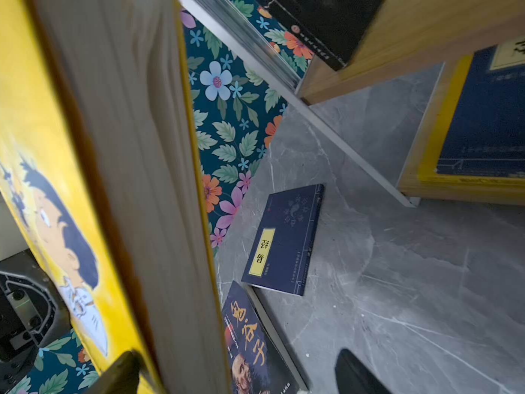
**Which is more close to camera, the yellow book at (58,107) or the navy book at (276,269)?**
The yellow book

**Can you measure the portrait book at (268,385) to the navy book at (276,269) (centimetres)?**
16.3 cm

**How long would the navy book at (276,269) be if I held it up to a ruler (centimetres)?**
18.2 cm

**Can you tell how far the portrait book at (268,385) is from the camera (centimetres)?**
36.2 cm

